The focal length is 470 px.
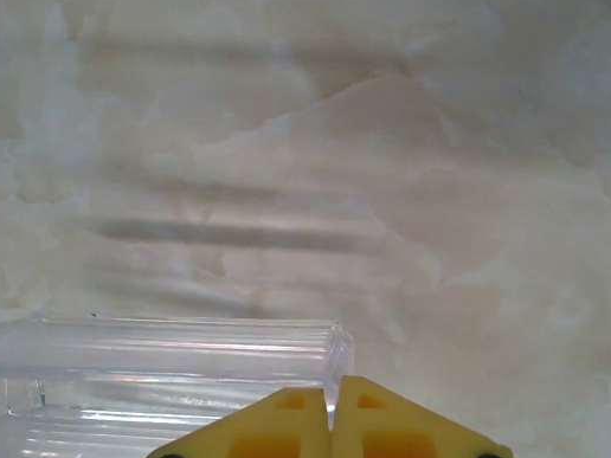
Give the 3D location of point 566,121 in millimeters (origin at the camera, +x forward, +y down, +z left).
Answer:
(149, -36, -87)

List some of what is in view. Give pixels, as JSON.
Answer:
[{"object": "clear tray", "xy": [152, 347]}]

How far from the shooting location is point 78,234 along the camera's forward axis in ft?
0.60

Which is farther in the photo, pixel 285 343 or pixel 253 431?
pixel 285 343

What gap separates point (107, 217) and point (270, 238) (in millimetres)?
64

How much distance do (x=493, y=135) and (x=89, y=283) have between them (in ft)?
0.53

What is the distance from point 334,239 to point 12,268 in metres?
0.13

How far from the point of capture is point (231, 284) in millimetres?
176

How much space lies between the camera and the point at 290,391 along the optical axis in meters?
0.08

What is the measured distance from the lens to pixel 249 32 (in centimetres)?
16.3

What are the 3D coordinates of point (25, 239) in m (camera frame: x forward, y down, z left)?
(0.188, 0.004, 0.110)

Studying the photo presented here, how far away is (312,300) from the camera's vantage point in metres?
0.17

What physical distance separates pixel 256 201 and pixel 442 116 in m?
0.07

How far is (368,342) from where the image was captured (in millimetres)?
171

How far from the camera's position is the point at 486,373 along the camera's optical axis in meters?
0.17

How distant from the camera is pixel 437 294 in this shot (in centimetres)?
16.4

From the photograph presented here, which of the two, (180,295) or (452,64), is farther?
(180,295)

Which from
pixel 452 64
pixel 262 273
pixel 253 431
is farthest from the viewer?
pixel 262 273
